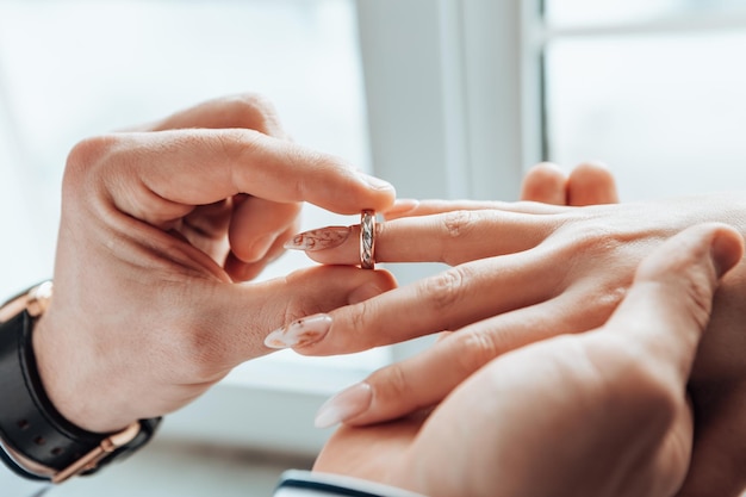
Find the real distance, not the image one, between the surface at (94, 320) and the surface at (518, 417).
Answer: 19.5 cm
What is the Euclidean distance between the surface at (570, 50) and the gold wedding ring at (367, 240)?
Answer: 17.6 cm
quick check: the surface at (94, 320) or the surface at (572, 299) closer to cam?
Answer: The surface at (572, 299)
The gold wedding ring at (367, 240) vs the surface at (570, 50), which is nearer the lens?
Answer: The gold wedding ring at (367, 240)
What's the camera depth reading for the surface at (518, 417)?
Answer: 34.1 cm
